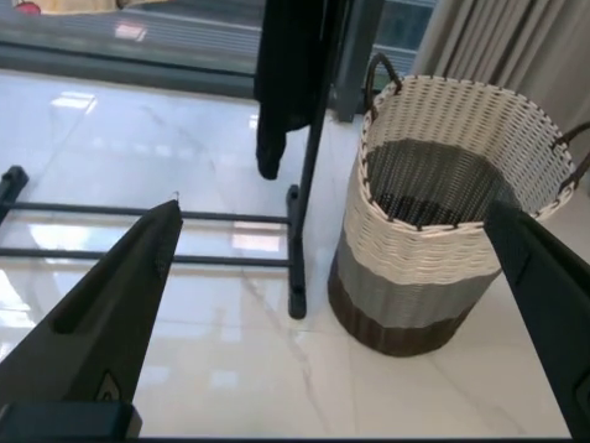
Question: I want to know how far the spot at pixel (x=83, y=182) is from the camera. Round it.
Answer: 42 in

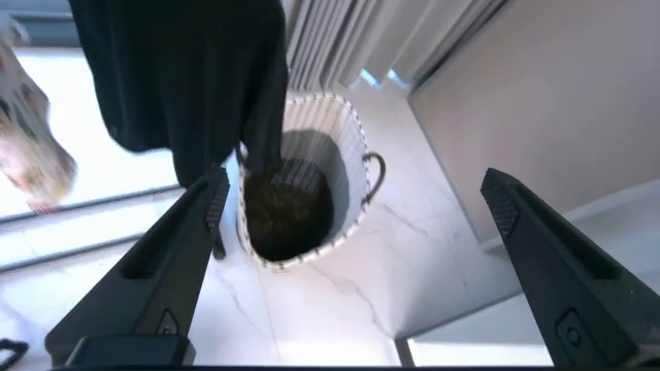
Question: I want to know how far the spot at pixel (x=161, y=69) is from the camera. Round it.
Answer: 19 in

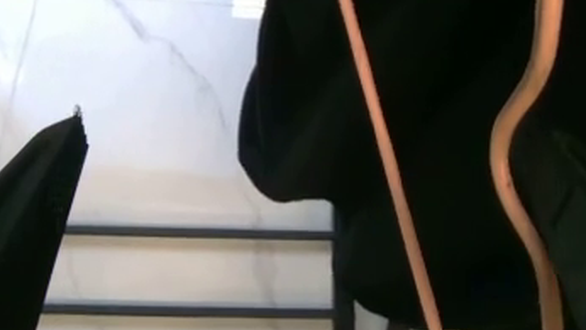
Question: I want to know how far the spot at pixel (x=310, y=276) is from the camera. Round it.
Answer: 42 in

